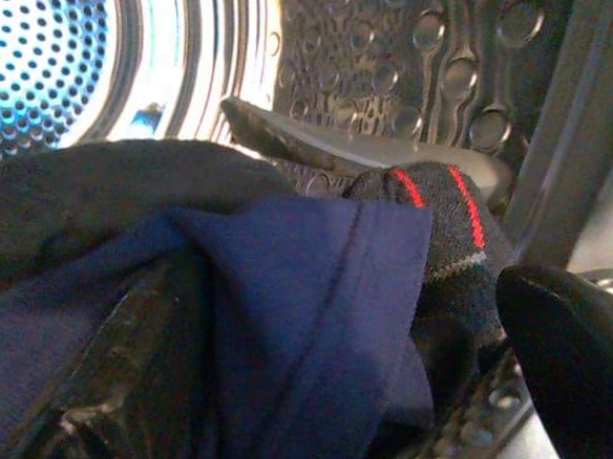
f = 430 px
**Question:** I'd like the distance from the camera to the point at (411, 310). (in centimetres) Answer in a sentence.
**Answer:** That's 8.5 cm.

**Question:** In three-dimensional space, how far apart are the point at (383, 319) and the point at (478, 72)? (in centimetres) Tell me briefly.
**Answer:** Estimated: 21.4 cm.

**Question:** What distance is the point at (269, 201) from the camera at? (in centimetres) Tell me briefly.
**Answer:** Estimated at 9.1 cm.

**Question:** Estimate how far from the lens the point at (371, 206) is. (in centimetres) Tell me briefly.
**Answer:** 9.1 cm.

**Question:** So how far away from us is the point at (353, 34) in this picture? (in centimetres) Tell me briefly.
**Answer:** Around 36.0 cm.

**Question:** Distance of the point at (383, 319) from the lens? (in centimetres) Tell me briefly.
**Answer:** Around 8.2 cm.

**Question:** Measure the straight-line distance from the point at (402, 74) to the point at (371, 206). (in centimetres) Answer in a sentence.
**Answer:** They're about 25.1 cm apart.

**Question:** I want to know how far the point at (353, 34) is from the point at (269, 201). (in centimetres) Tell me briefly.
**Answer:** roughly 31.6 cm

